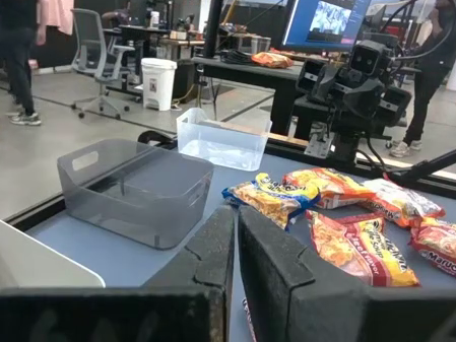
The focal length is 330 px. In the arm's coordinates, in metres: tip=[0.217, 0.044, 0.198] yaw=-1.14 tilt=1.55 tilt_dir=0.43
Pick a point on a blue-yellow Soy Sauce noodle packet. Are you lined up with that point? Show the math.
Blue-yellow Soy Sauce noodle packet: at (280, 200)
Going straight down, the gripper lands: below the image
Offset right in the image: about 0.122 m
Offset up in the image: about 0.344 m
Image right, in the arm's axes = (cos(yaw), sin(yaw)) = (cos(-1.14), sin(-1.14)) = (0.418, -0.909)
Image up, in the arm's axes = (-sin(yaw), cos(yaw)) = (0.909, 0.418)
Move = offset right * image right + offset up * image up = 0.122 * (0.418, -0.909) + 0.344 * (0.909, 0.418) = (0.364, 0.033) m
New position = tip + move = (0.217, 0.044) + (0.364, 0.033) = (0.581, 0.077) m
Distance to move = sqrt(0.364^2 + 0.033^2) = 0.365 m
Lined up (within 0.02 m)? 0.365 >= 0.02, so no
